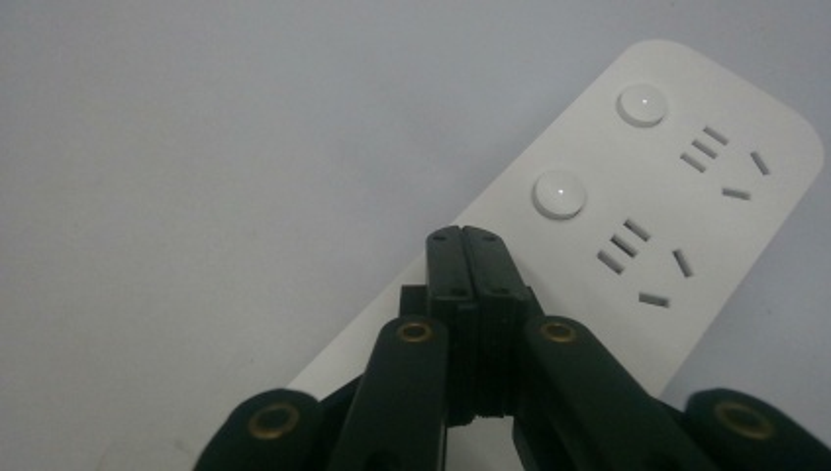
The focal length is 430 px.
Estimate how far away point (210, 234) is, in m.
0.15
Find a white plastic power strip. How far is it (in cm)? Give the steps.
Position in the image: (635, 210)
Endpoints: (555, 122), (748, 272)
Size in pixels = √((748 − 555)² + (272 − 122)²) = 244 px
Physical size ≈ 6.5 cm
Depth = focal length × physical size ÷ size in pixels = 430 × 6.5 ÷ 244 = 11.5 cm
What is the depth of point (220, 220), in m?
0.15
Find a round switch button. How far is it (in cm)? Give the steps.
Position in the image: (641, 101)
Endpoints: (618, 105), (665, 105)
Size in pixels = 665 − 618 = 47 px
Physical size ≈ 1.4 cm
Depth = focal length × physical size ÷ size in pixels = 430 × 1.4 ÷ 47 = 12.8 cm
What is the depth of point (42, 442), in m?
0.13
